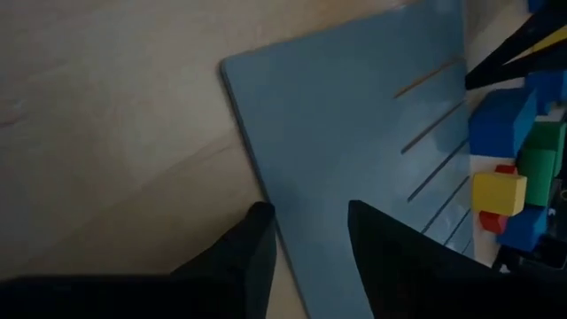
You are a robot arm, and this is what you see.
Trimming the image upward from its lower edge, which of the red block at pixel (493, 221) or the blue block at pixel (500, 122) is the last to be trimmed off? the blue block
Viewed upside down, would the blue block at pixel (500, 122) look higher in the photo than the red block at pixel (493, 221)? no
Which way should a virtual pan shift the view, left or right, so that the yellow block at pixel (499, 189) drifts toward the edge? left
